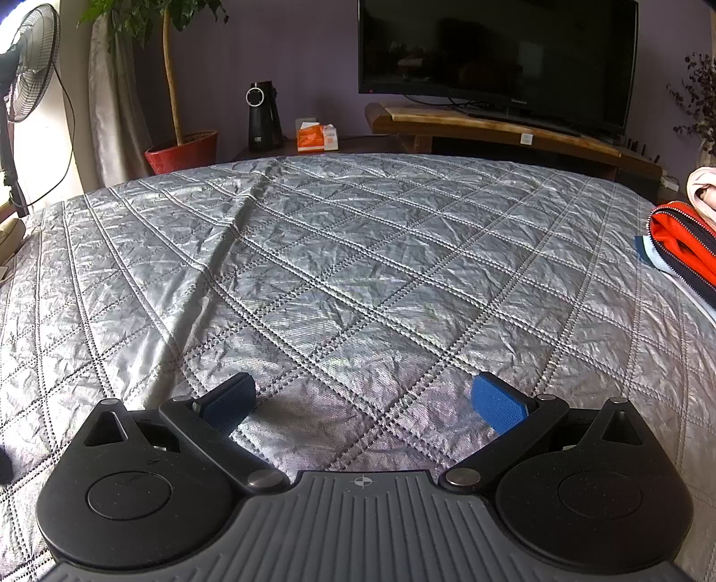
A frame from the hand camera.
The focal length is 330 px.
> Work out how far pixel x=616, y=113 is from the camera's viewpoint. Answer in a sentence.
Its depth is about 34.5 in.
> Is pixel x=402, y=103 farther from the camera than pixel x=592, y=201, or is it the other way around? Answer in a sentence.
Pixel x=402, y=103 is farther.
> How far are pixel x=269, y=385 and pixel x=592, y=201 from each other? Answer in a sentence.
My estimate is 18.2 in.
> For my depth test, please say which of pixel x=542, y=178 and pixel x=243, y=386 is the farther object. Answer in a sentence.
Pixel x=542, y=178, it's more distant.
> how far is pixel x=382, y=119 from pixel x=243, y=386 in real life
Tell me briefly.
About 35.1 in.
